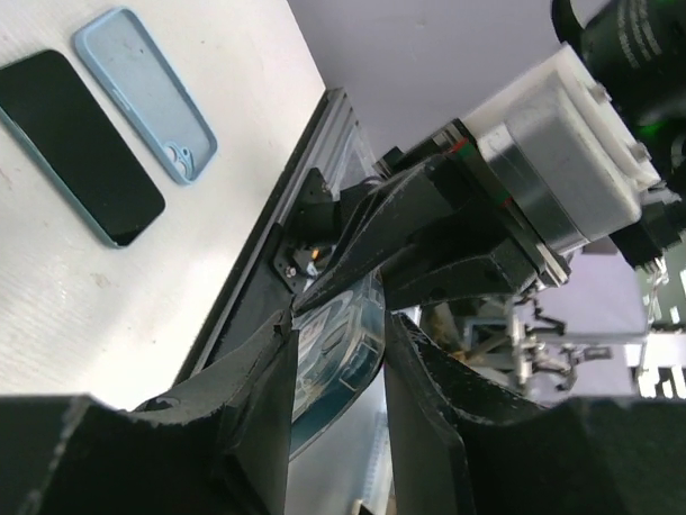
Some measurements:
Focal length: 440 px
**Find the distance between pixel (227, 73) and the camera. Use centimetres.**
52.1

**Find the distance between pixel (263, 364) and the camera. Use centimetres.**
9.5

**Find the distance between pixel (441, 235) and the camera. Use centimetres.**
19.8

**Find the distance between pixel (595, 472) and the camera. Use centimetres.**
3.2

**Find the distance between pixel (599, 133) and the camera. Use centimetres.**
11.9

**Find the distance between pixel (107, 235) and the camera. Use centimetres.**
35.4

